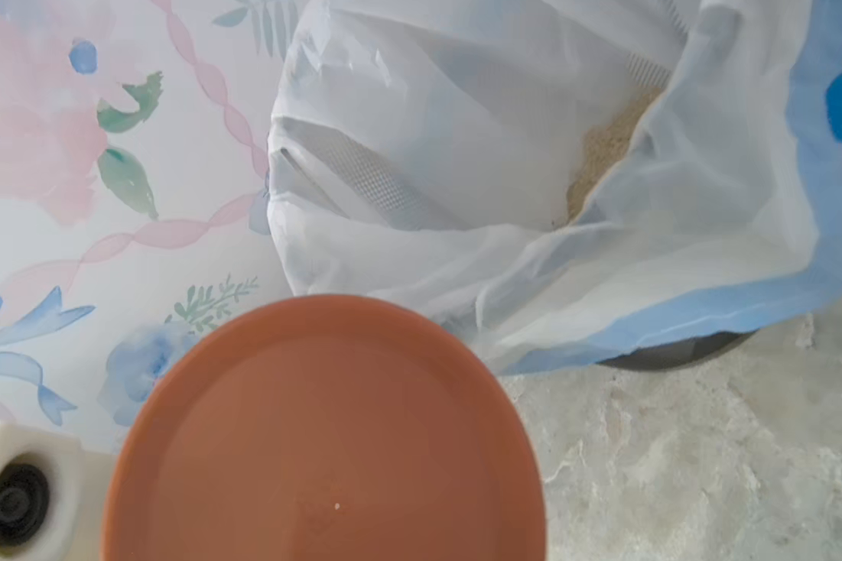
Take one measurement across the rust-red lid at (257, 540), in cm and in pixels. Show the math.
Actual size ≈ 7.4 cm
Opposite edges: (102, 540), (544, 540)
Size in pixels = 544 - 102 = 442 px
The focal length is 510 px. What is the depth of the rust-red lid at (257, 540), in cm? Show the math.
Depth = focal length · actual size / size in pixels = 510 · 7.4 / 442 = 8.5 cm
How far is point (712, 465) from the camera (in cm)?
34.6
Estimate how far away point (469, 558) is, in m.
0.088
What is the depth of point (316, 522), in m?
0.090
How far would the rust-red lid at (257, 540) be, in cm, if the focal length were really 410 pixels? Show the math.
Depth = focal length · actual size / size in pixels = 410 · 7.4 / 442 = 6.9 cm
